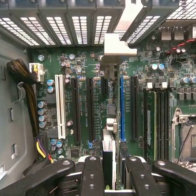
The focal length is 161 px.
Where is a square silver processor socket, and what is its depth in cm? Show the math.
Position in the image: (195, 138)
Edge pixels: (195, 113), (195, 164)
Apparent size = 164 − 113 = 51 px
Actual size ≈ 7.9 cm
Depth = focal length × actual size / apparent size = 161 × 7.9 / 51 = 24.9 cm
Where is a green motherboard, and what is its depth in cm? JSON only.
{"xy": [88, 61], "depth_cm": 22.3}
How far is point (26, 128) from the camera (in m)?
0.20
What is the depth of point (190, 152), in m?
0.24
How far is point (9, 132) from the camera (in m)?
0.16
